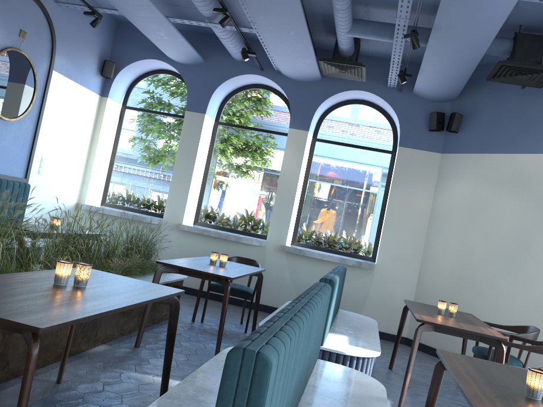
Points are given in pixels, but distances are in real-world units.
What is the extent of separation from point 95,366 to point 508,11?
439cm

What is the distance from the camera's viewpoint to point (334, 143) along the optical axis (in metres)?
7.91

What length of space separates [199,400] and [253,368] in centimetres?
111

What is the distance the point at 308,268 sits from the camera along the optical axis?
24.2 ft

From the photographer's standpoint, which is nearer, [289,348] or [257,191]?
[289,348]

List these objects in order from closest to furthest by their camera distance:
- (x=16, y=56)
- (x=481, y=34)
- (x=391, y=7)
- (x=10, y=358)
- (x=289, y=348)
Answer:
1. (x=289, y=348)
2. (x=10, y=358)
3. (x=481, y=34)
4. (x=391, y=7)
5. (x=16, y=56)

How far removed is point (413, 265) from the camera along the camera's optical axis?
23.3 feet

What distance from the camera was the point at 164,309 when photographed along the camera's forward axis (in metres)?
5.54

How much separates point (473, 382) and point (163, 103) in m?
7.18

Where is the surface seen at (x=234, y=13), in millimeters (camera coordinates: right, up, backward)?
(-491, 2524, -6895)

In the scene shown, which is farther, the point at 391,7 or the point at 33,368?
the point at 391,7

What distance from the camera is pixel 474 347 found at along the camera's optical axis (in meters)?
5.11

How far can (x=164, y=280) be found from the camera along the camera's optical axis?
5374mm

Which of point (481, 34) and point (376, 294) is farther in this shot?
point (376, 294)

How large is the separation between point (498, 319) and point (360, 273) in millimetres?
1898

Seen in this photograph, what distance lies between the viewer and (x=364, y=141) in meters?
7.85

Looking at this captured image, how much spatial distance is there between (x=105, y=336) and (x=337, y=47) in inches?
179

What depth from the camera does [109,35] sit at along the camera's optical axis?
8.05 m

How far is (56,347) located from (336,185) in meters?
5.08

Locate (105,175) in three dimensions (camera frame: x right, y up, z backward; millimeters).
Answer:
(-2706, 452, -8498)

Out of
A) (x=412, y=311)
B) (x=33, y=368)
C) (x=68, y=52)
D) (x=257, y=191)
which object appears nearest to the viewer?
(x=33, y=368)

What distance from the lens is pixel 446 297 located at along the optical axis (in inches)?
262

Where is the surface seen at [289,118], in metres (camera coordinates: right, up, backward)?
(0.28, 1.33, -8.09)
